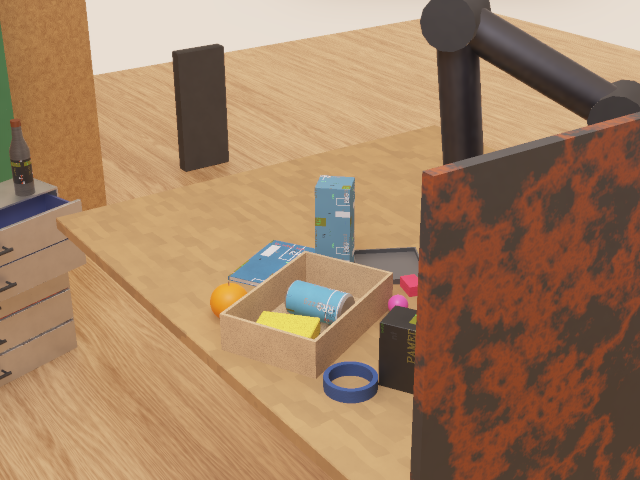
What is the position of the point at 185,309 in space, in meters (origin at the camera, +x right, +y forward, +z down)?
(-0.265, 1.991, 0.137)

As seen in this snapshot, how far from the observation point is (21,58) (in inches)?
154.13

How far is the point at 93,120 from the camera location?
13.710ft

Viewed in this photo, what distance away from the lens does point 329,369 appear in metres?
1.75

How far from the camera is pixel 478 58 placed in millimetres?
1699

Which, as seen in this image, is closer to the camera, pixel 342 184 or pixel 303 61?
pixel 342 184

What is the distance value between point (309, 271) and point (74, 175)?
7.871 feet

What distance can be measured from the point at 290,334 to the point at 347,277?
29.8 centimetres

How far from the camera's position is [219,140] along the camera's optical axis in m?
4.84

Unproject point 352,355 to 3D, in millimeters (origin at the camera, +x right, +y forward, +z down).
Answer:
(59, 1833, 209)

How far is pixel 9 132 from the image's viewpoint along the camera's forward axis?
12.672 feet

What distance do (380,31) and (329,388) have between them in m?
5.88

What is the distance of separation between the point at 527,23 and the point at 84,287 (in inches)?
188.90

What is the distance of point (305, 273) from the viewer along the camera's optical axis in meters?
2.07

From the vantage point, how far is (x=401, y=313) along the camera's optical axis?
5.637ft

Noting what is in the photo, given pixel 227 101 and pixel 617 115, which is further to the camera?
pixel 227 101

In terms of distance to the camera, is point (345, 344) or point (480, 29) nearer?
point (480, 29)
